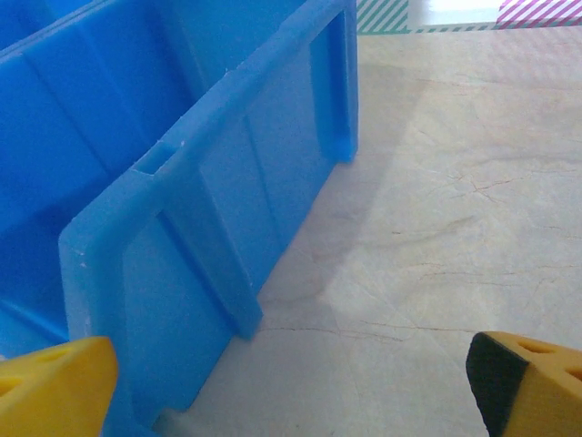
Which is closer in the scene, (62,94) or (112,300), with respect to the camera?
(112,300)

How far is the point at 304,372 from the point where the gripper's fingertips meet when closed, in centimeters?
8.0

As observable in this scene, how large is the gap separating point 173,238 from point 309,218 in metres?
0.123

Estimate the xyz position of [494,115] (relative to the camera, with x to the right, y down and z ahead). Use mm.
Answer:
(153, -77, 261)

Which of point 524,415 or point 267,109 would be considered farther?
point 267,109

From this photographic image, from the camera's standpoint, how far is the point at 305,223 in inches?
8.72

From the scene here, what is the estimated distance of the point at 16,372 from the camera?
0.070 metres

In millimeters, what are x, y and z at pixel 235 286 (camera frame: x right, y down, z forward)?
(-21, 27, 147)

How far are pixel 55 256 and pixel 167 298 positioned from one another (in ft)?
0.467

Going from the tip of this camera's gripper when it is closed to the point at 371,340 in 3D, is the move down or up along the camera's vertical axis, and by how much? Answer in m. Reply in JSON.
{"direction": "down", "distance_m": 0.022}

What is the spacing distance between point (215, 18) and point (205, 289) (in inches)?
7.55

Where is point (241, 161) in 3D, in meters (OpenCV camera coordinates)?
(-0.018, -0.023, 0.140)

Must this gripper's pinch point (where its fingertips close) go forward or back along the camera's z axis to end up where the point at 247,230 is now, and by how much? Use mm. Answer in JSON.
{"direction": "forward", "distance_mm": 68}

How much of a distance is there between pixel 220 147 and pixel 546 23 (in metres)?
0.392

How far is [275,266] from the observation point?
0.672ft

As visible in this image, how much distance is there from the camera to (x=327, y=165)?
23.7cm

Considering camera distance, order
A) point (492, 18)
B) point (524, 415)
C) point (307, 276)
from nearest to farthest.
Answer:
point (524, 415)
point (307, 276)
point (492, 18)

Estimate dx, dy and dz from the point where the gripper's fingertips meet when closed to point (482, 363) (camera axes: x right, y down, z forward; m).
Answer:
(0.047, 0.001, -0.005)

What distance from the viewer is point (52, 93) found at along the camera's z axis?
196mm

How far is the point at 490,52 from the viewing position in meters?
0.319

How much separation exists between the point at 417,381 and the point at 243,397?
0.254 feet

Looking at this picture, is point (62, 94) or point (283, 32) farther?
point (62, 94)

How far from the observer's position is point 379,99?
29.7 cm

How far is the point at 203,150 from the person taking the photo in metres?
0.106

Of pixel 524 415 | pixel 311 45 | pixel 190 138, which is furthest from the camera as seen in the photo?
pixel 311 45

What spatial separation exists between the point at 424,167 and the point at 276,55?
0.469 feet

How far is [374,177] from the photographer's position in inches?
9.39
